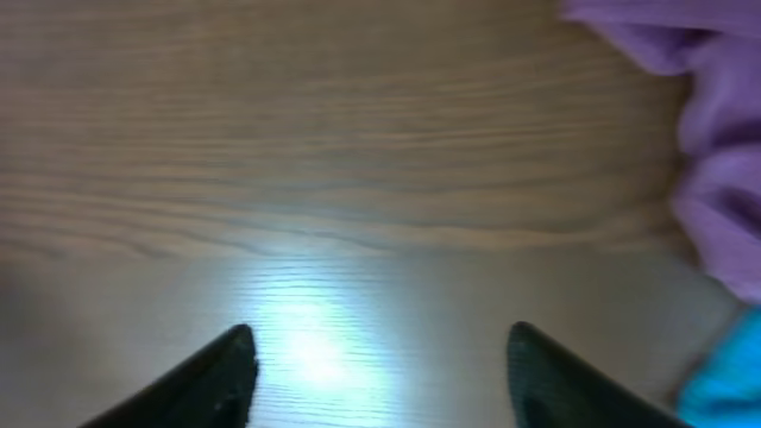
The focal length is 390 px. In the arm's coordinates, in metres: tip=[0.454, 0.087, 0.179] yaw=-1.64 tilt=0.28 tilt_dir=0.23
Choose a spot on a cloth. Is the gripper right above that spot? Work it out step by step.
Cloth: pixel (683, 36)
Spot straight below the gripper: (401, 219)
Gap right in the picture ≈ 0.162 m
Gap up in the picture ≈ 0.116 m
Picture right, in the arm's axes = (cos(yaw), sin(yaw)) = (cos(-1.64), sin(-1.64)) = (-0.069, -0.998)
Picture up, in the arm's axes = (-sin(yaw), cos(yaw)) = (0.998, -0.069)
Move = gap right × picture right + gap up × picture up = 0.162 × (-0.069, -0.998) + 0.116 × (0.998, -0.069) = (0.105, -0.170) m
New position = tip + move = (0.454, 0.087) + (0.105, -0.170) = (0.559, -0.083) m
Length of the move = √(0.105² + (-0.170)²) = 0.200 m
Lined up (within 0.02 m)? 0.200 ≥ 0.02, so no
